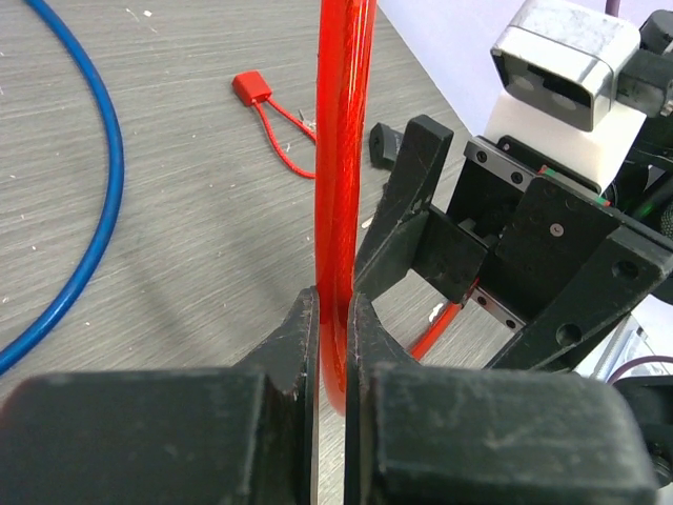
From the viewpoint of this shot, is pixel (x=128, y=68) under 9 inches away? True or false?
False.
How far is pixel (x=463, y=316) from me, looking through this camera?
48 centimeters.
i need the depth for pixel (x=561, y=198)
17 centimeters.
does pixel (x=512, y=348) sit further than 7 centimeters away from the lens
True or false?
True.
